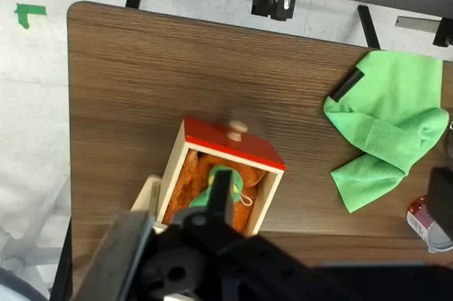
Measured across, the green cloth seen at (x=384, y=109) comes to 14.4 cm.
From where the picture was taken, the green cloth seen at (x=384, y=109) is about 48.8 cm away.
